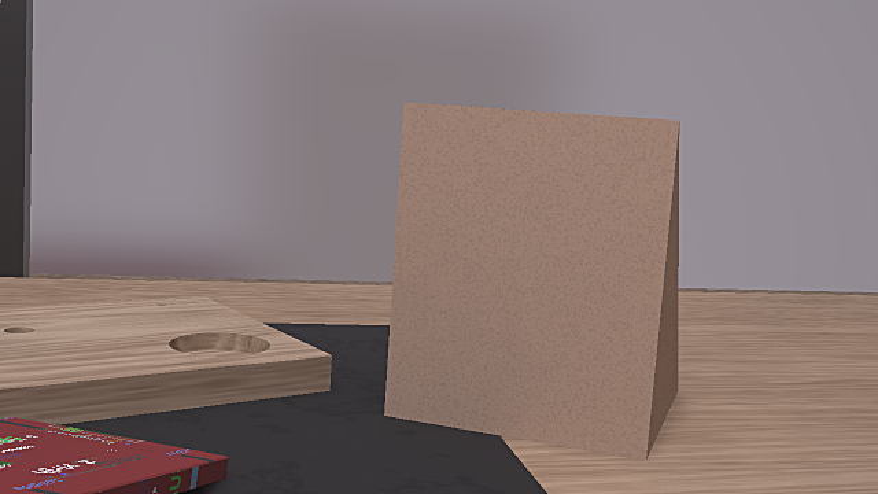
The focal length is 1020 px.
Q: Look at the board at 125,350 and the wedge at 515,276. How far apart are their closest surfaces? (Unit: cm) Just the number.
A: 3.0
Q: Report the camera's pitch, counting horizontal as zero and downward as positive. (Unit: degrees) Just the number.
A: 8
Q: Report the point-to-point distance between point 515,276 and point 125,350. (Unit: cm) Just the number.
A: 14.5
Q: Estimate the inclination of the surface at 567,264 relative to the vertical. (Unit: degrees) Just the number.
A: 0
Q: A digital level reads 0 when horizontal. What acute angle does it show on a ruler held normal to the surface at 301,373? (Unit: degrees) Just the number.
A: 0
